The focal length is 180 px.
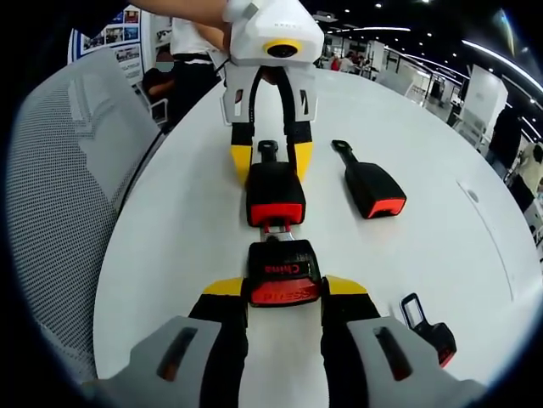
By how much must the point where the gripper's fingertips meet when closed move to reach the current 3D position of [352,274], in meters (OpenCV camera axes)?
(0.059, -0.001, 0.008)

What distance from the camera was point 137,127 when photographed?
0.22 metres

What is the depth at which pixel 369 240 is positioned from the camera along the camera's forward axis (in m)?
0.16

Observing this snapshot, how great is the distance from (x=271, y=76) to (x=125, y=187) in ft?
0.83

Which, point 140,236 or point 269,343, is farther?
point 140,236

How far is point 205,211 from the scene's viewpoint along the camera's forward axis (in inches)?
6.90

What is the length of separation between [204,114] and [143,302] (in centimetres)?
40.2

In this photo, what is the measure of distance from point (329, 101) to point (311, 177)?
0.36 metres

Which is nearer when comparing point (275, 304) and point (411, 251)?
point (275, 304)

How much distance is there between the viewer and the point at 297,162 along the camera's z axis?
0.19m

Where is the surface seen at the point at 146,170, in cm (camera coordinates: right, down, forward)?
(-20.6, -5.0, 22.4)

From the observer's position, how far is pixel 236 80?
13.9 centimetres

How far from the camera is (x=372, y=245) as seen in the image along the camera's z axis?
153 millimetres

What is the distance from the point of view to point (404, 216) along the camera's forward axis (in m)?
0.18

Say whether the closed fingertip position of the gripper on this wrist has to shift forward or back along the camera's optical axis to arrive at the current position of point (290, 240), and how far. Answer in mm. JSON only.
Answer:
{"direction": "forward", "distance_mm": 24}

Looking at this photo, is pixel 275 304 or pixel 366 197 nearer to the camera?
pixel 275 304

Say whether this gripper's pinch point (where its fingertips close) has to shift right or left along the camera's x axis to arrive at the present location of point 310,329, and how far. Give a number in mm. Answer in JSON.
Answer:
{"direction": "right", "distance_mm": 19}

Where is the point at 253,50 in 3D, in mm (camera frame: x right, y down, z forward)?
(-20, -126, 109)

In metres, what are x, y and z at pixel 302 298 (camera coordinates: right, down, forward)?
(0.017, 0.065, 0.108)

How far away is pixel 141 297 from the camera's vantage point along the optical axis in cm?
10.6

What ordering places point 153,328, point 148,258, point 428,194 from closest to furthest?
point 153,328 → point 148,258 → point 428,194

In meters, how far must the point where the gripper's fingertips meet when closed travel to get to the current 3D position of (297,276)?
0.02

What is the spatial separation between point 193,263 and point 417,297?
0.20 m

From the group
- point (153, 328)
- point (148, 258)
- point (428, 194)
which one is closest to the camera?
point (153, 328)

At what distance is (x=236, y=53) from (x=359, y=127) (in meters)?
0.31

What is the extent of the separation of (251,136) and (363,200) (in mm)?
129

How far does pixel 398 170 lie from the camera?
0.790 ft
